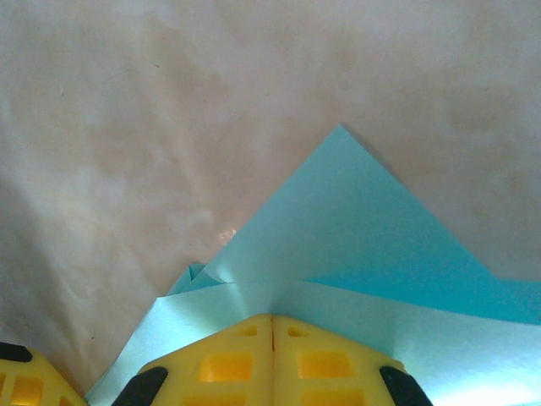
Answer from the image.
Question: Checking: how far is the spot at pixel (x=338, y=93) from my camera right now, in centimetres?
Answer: The spot at pixel (x=338, y=93) sits about 7.6 cm away.

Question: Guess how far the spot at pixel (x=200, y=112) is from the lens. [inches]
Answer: Roughly 3.5 in from the viewpoint.

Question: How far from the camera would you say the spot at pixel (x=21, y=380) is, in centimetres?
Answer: I'd estimate 12.0 cm.

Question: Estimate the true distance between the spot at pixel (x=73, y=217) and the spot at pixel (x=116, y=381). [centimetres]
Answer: About 6.3 cm apart.

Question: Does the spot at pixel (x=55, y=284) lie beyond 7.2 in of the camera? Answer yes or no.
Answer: no

